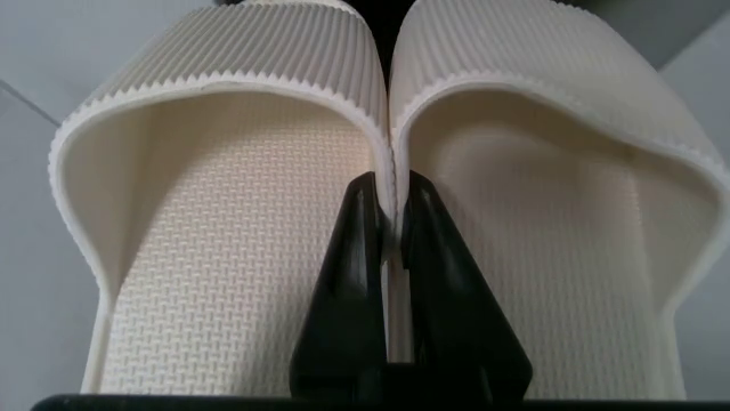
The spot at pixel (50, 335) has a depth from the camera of 70.1 centimeters.
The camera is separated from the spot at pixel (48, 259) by 74.5 centimeters.
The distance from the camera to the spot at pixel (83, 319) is 71.0 centimeters.
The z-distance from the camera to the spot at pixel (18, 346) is 69.6 centimeters.
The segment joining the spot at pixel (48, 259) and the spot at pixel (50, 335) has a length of 14.9 centimeters.
